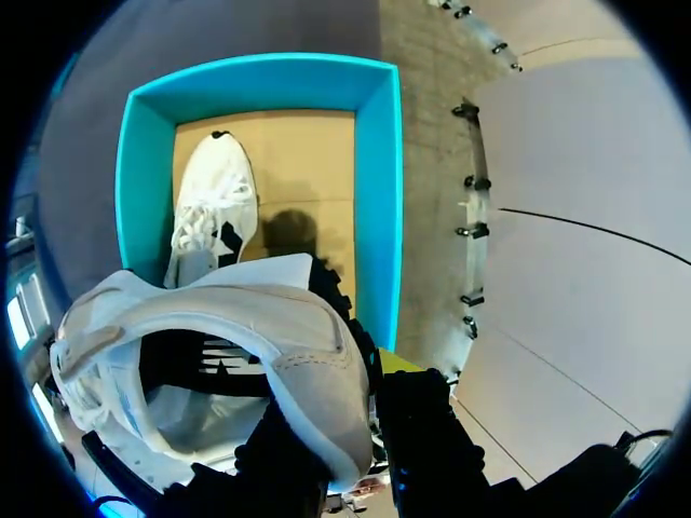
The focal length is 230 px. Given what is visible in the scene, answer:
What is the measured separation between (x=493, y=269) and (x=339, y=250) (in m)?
1.367

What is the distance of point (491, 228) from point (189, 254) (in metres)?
1.546

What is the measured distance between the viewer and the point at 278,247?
0.318 m

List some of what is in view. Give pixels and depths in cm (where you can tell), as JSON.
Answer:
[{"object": "blue shoebox", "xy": [383, 185], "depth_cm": 23.6}, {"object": "white shoe", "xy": [216, 357]}]

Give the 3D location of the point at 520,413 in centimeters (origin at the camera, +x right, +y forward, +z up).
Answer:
(109.0, 100.7, -101.0)

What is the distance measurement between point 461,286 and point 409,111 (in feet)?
3.954

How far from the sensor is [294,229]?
12.57 inches

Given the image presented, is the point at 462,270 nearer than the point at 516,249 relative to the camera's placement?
No

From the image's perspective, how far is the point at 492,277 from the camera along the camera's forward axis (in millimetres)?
1374

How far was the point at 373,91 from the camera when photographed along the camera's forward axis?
222 mm

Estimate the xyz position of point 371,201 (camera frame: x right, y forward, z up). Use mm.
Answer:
(14, 273, 79)

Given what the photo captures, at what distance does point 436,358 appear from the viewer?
1662 millimetres

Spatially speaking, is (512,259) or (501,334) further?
(501,334)

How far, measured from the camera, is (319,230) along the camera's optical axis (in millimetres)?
332

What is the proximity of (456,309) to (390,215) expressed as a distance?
1.542 meters

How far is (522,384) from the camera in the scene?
3.482 ft

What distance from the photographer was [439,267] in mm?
1401

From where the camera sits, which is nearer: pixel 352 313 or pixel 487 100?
pixel 352 313
